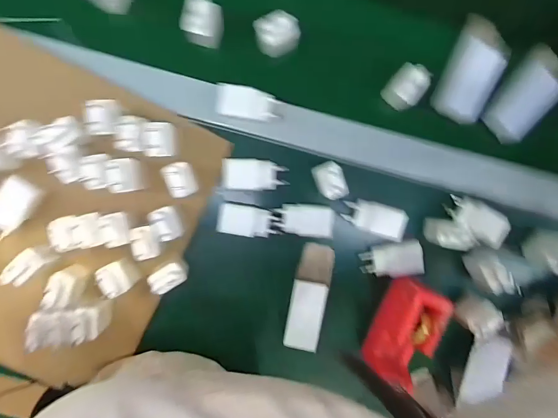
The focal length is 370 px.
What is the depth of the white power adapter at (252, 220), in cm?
48.6
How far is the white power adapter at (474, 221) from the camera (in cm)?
49.7
